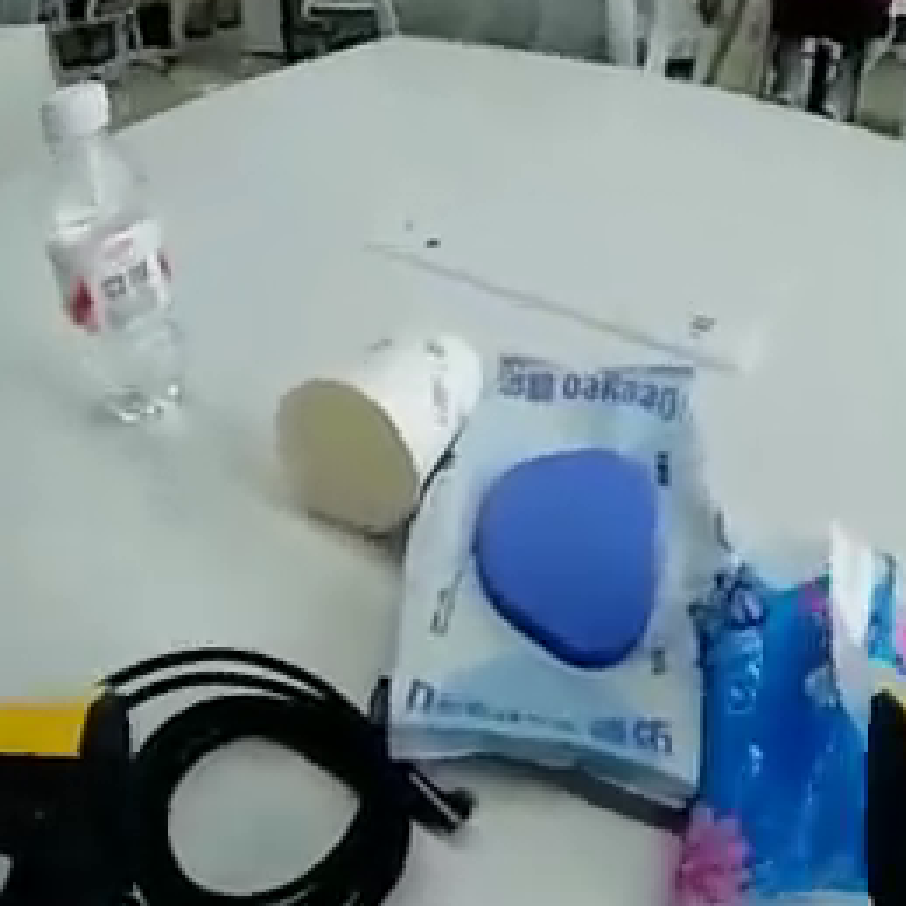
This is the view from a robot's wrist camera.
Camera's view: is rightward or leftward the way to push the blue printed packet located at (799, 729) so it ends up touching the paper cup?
leftward
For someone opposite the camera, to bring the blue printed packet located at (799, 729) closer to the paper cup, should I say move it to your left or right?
right
